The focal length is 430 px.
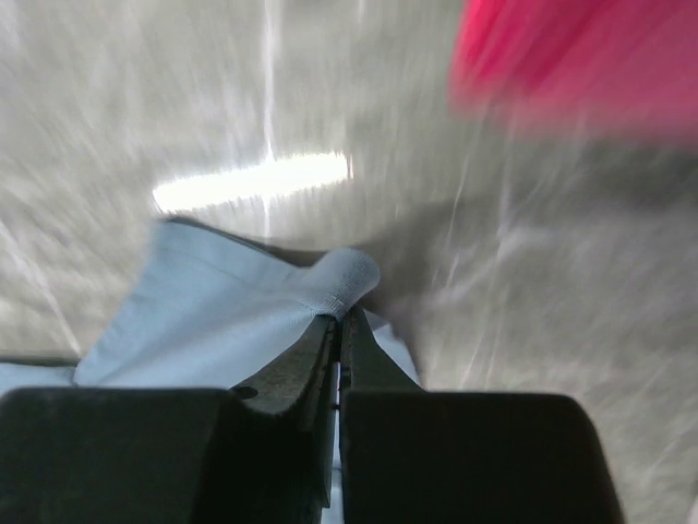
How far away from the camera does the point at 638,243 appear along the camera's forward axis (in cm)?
19.1

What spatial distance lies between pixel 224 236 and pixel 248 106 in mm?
69

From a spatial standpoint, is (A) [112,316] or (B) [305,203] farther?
(A) [112,316]

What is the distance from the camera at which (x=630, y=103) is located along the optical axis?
0.578ft

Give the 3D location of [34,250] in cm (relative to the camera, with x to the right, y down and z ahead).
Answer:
(-19.8, -0.6, 25.9)

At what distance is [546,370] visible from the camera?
8.48 inches

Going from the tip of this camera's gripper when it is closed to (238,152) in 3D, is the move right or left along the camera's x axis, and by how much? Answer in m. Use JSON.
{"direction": "left", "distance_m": 0.055}

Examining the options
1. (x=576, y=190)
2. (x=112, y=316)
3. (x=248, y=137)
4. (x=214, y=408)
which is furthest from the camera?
(x=112, y=316)

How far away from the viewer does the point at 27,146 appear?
23.9 centimetres

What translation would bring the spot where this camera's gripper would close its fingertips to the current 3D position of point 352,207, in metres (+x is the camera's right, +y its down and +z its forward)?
(0.003, -0.044, 0.063)

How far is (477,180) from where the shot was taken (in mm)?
197

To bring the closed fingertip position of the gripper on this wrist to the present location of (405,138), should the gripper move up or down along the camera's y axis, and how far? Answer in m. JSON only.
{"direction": "up", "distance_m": 0.075}

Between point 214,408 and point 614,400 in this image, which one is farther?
point 614,400

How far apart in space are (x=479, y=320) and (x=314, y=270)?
8.6cm

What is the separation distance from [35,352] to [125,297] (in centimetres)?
9.0

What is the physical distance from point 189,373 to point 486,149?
0.657ft

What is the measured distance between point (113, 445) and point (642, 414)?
0.25 meters

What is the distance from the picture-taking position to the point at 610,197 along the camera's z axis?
0.19 m

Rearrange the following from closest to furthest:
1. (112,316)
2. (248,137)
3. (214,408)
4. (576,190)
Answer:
(214,408), (576,190), (248,137), (112,316)

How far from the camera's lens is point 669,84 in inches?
6.75

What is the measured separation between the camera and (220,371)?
236mm

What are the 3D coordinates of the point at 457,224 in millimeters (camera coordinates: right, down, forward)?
(47, -17, 204)

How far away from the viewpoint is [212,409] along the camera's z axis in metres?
0.03

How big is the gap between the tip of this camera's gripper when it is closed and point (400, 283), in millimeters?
74

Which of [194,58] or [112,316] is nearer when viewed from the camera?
[194,58]

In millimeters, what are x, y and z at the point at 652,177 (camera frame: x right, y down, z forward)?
(127, -35, 182)

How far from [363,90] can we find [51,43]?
166 millimetres
